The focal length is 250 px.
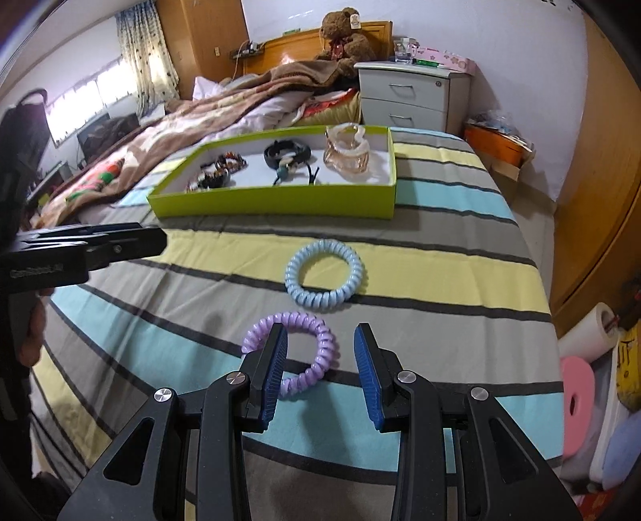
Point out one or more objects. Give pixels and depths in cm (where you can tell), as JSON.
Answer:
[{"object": "purple coil hair tie", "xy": [291, 353]}, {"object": "bench", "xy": [441, 257], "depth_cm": 16.7}, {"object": "lime-green tray", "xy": [273, 204], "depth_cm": 21.2}]

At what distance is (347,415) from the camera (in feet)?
0.36

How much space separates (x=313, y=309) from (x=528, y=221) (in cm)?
124.3

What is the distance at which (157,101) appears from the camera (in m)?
1.75

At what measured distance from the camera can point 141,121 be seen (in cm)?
168.5

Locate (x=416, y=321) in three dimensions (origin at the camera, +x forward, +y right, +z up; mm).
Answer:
(139, 59, -32)

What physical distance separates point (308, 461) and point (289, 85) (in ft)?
3.50

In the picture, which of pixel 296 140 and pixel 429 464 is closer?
pixel 429 464

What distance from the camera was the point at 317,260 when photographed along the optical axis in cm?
18.0

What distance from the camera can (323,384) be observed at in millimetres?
124

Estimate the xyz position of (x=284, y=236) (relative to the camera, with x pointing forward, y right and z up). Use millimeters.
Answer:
(202, -28, 27)

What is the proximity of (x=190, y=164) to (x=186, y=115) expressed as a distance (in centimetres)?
137.5

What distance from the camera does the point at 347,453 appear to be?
0.322 feet

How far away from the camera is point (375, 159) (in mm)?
271

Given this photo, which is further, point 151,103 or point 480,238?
point 151,103

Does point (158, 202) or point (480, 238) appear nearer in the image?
point (480, 238)

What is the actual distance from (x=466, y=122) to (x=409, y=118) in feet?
1.25

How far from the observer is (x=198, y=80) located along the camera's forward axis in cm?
143.5
